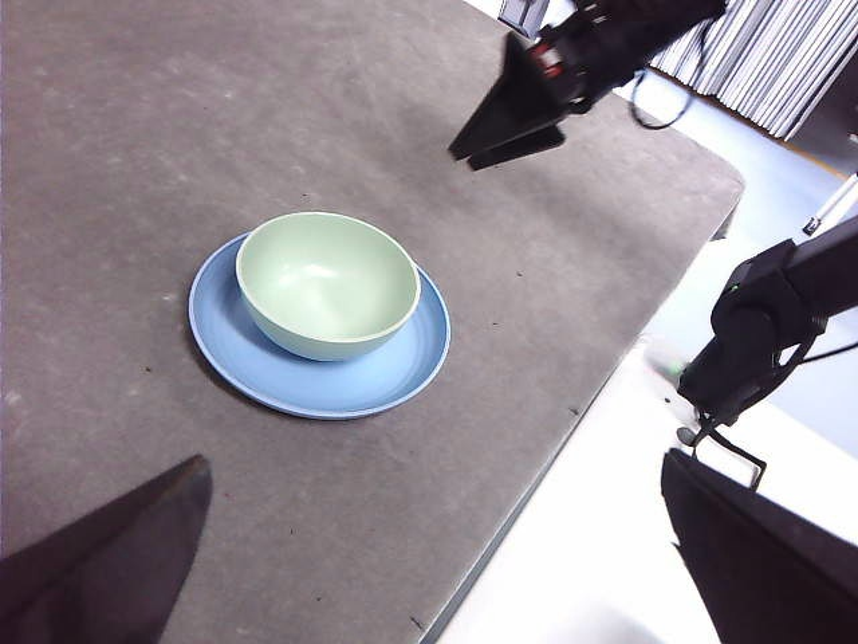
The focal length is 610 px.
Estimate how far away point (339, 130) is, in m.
0.70
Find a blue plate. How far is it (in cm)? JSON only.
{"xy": [365, 385], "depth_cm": 46.2}
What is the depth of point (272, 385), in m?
0.44
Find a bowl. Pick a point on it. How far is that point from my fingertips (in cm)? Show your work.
Where the fingertips would meet: at (444, 469), depth ≈ 12.3 cm
Bowl: at (329, 285), depth ≈ 51.2 cm
Forward = object depth - fingertip depth = 51.2 - 12.3 = 38.9 cm
Right of the fingertips ≈ -9.4 cm
Down from the fingertips ≈ -6.1 cm
Distance = √(forward² + right² + down²) = √(38.9² + (-9.4)² + (-6.1)²) = 40.5 cm
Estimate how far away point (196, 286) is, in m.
0.45
